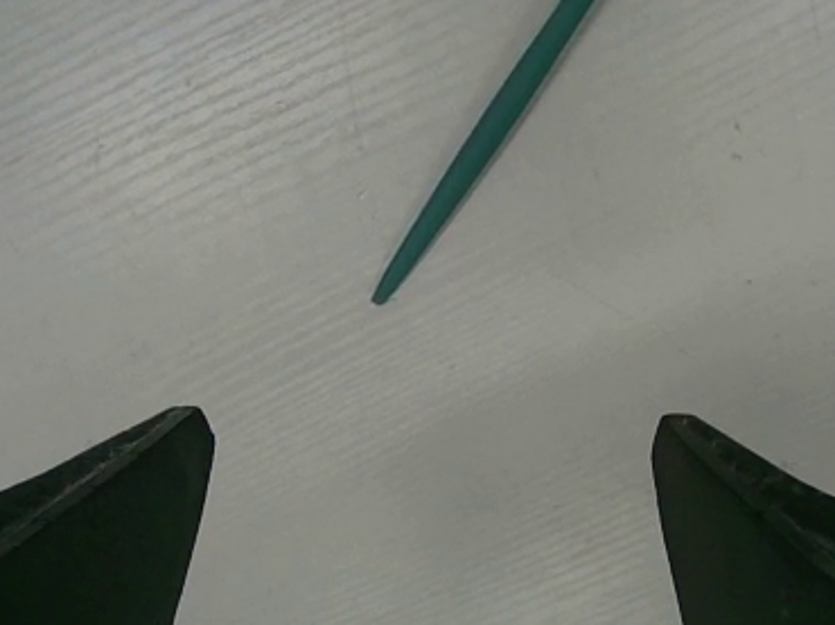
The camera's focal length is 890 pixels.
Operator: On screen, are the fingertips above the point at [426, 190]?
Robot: no
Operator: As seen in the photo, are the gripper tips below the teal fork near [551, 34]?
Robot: yes
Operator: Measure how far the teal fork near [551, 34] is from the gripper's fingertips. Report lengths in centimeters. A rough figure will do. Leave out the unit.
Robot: 14
